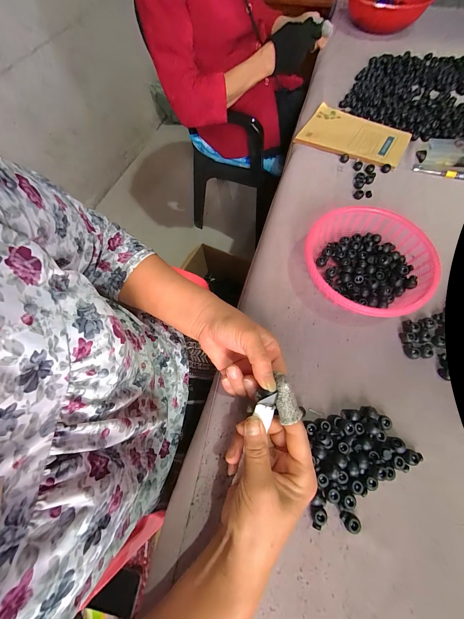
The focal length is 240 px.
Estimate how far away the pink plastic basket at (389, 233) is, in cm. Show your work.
Endpoints: (305, 261), (440, 261)
Actual size ≈ 19.6 cm
Size in the image = 440 - 305 = 135 px
Distance from the camera = focal length × actual size / size in the image = 240 × 19.6 / 135 = 34.8 cm
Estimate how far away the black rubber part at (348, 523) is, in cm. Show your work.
Endpoints: (343, 510), (357, 533)
Actual size ≈ 2.8 cm
Size in the image = √((357 - 343)² + (533 - 510)²) = 27 px
Distance from the camera = focal length × actual size / size in the image = 240 × 2.8 / 27 = 24.9 cm
